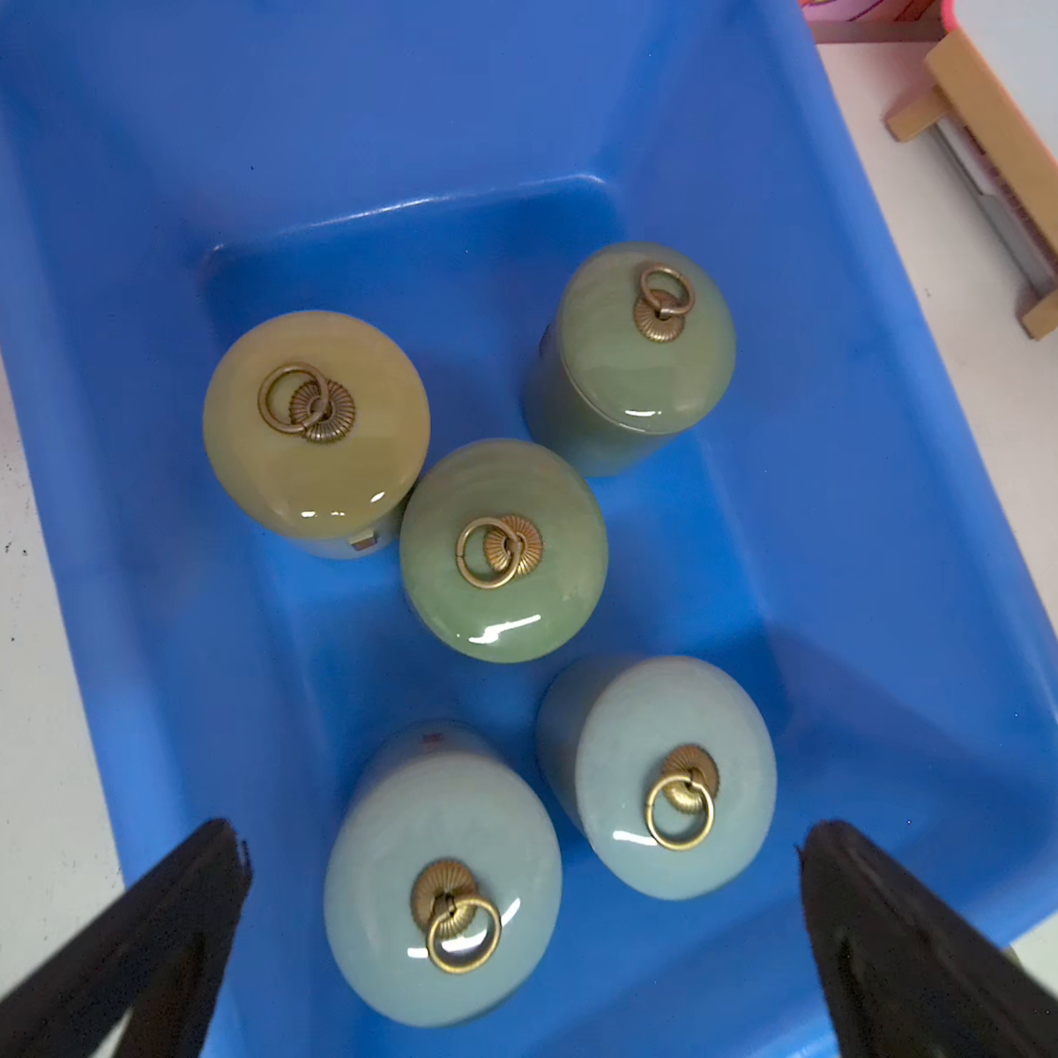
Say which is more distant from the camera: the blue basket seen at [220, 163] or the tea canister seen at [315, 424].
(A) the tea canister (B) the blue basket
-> (B) the blue basket
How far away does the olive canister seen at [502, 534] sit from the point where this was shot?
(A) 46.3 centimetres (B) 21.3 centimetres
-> (B) 21.3 centimetres
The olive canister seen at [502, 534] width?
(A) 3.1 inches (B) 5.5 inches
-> (A) 3.1 inches
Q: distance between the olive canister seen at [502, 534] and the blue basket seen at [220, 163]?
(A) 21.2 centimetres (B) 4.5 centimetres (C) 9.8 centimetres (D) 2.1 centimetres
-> (A) 21.2 centimetres
